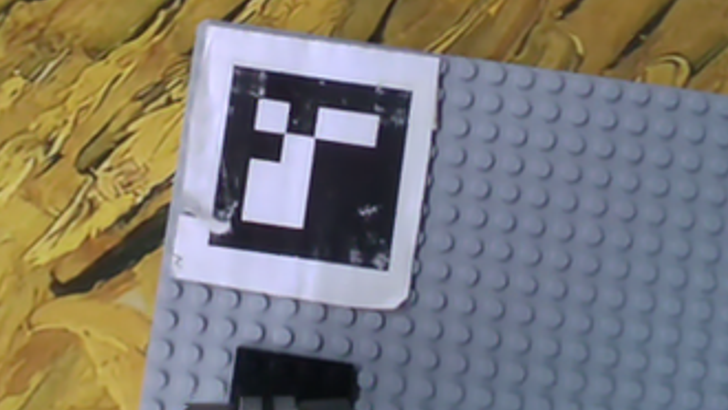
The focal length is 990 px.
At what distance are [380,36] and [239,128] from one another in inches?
1.85

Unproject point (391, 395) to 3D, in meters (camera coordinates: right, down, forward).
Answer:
(0.007, 0.051, 0.275)

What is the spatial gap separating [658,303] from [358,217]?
0.085 meters

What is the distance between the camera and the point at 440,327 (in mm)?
277

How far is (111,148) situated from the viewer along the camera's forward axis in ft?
0.886

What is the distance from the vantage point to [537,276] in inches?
10.99

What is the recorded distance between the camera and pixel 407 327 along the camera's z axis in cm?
27.6

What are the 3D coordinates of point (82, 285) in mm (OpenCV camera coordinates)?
(-77, 22, 269)

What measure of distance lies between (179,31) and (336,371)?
10.3 centimetres

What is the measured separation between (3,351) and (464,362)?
0.125 meters

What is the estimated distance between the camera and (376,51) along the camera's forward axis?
0.274m

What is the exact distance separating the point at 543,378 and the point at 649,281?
0.039 metres

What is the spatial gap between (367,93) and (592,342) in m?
0.091

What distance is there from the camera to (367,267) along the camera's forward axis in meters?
0.273

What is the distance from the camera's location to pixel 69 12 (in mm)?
268

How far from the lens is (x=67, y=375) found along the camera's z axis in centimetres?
26.9

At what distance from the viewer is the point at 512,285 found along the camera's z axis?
0.915 feet

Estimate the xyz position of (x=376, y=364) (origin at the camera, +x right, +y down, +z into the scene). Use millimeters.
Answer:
(3, 43, 276)
